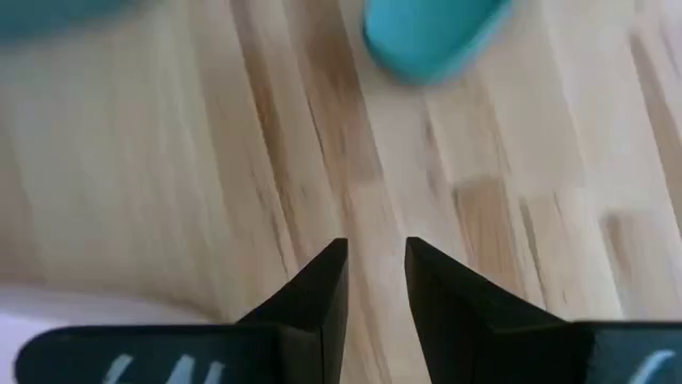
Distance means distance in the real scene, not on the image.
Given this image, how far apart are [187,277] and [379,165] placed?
0.201m

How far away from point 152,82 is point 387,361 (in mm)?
318

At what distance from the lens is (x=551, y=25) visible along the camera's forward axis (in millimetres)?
243

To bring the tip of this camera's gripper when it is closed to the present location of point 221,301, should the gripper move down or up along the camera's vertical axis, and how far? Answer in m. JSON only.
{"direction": "down", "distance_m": 0.078}

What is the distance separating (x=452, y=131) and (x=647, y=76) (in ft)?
0.429

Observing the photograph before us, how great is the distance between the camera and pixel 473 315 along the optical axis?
6.1 cm

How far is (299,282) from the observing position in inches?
2.93

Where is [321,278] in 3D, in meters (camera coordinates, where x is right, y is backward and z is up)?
(-0.005, -0.075, -0.019)

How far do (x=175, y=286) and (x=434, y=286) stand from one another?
30.2 centimetres

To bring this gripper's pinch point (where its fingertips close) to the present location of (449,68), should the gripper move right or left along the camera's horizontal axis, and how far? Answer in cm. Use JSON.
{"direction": "right", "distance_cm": 6.0}

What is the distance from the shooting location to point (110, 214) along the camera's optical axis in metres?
0.329

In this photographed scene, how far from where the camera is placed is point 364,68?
10.73 inches

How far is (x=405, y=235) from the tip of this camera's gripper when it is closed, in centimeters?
16.6

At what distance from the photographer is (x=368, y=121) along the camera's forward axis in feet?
0.897

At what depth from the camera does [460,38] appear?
0.757 ft

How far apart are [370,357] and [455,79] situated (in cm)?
22.8

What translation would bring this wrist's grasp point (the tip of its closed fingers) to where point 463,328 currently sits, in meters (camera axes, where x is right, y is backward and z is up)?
(0.012, 0.045, -0.007)

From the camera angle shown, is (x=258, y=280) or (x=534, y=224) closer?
(x=534, y=224)

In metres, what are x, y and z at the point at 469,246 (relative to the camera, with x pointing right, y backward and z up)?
(0.094, -0.261, -0.041)

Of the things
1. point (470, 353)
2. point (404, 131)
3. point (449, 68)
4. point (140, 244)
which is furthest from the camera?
point (140, 244)

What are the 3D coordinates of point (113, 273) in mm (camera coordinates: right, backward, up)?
(-222, -329, -78)

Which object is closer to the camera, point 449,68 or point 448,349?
point 448,349

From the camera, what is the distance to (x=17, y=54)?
0.348 meters

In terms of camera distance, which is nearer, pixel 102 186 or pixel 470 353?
pixel 470 353

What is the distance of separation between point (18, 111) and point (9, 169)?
0.061 m

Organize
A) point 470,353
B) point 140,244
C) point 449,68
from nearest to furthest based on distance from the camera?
1. point 470,353
2. point 449,68
3. point 140,244

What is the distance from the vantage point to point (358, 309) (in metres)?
0.280
